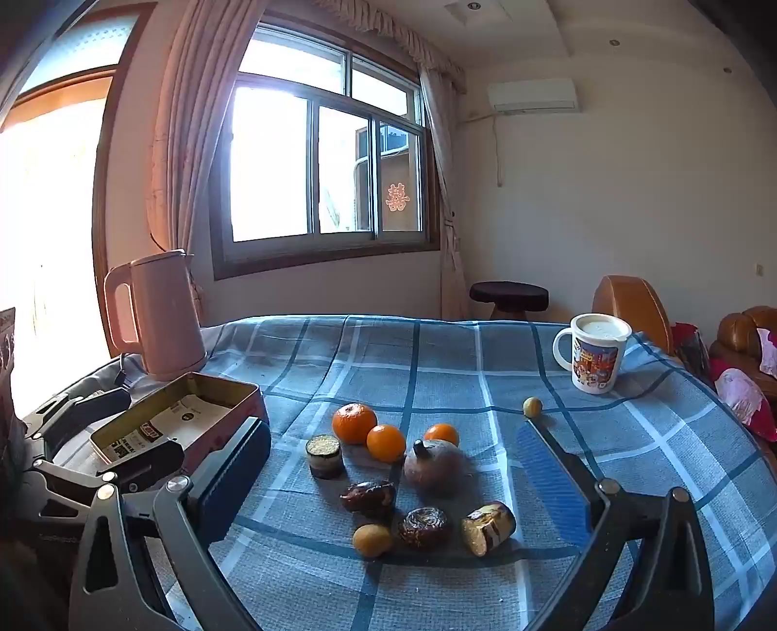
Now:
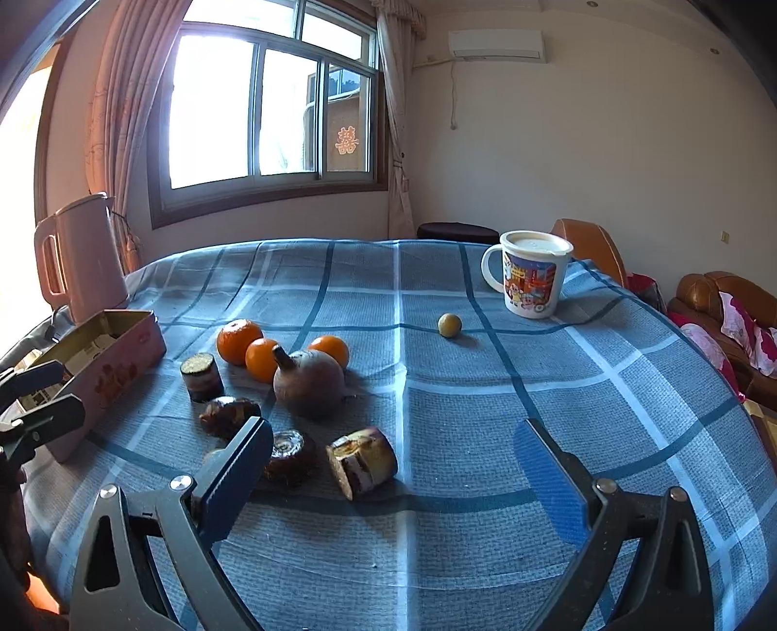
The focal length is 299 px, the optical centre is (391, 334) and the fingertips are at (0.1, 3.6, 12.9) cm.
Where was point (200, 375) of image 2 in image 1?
[329, 457]
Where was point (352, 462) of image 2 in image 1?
[489, 529]
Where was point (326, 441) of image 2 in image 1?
[459, 514]
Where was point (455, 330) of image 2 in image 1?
[537, 411]
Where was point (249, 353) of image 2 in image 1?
[372, 437]
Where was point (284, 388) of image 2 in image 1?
[420, 473]
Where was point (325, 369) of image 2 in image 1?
[453, 457]
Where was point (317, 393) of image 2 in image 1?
[449, 478]
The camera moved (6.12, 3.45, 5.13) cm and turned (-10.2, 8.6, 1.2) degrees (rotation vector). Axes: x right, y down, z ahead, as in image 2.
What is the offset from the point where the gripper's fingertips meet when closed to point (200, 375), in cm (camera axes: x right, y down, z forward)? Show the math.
In image 1: (329, 457)
Lens distortion: too large to triangulate
Depth by eye ≈ 20.2 cm
Right of the camera ≈ -15.3 cm
Down from the camera ≈ 3.3 cm
From the fingertips = (right, down, depth) − fingertips = (-15.3, 3.3, 20.2) − (0.1, 3.6, 12.9) = (-15.4, -0.3, 7.3) cm
Between the fingers? no
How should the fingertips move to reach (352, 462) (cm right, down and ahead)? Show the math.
In image 1: (489, 529)
Lens distortion: too large to triangulate
Depth by eye ≈ 13.9 cm
Right of the camera ≈ -2.0 cm
Down from the camera ≈ 6.4 cm
From the fingertips = (right, down, depth) − fingertips = (-2.0, 6.4, 13.9) − (0.1, 3.6, 12.9) = (-2.1, 2.8, 1.0) cm
Between the fingers? no
